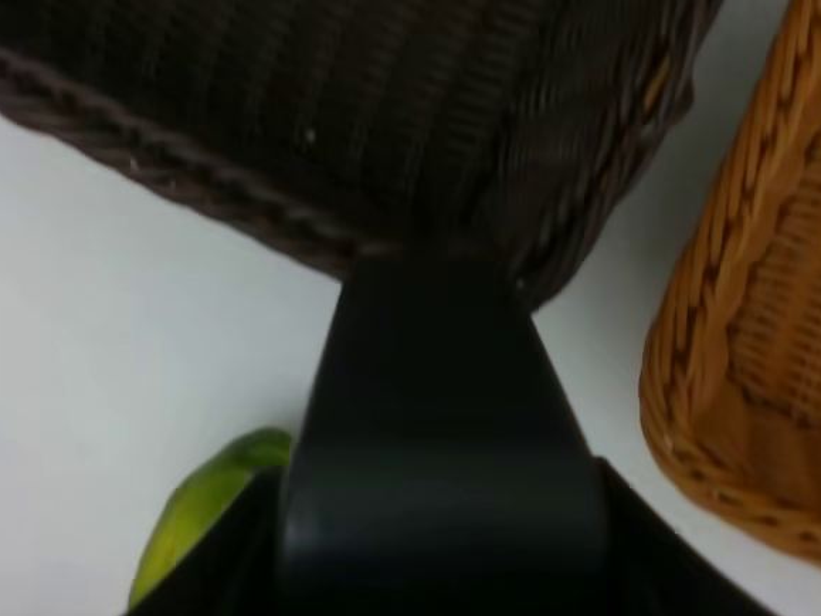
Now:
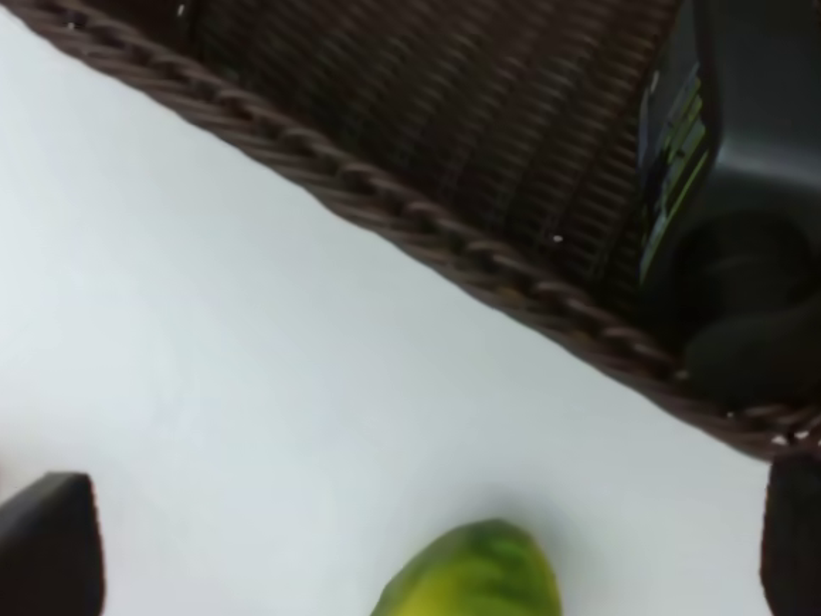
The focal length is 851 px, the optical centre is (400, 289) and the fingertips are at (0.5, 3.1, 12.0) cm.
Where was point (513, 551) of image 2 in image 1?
[271, 453]
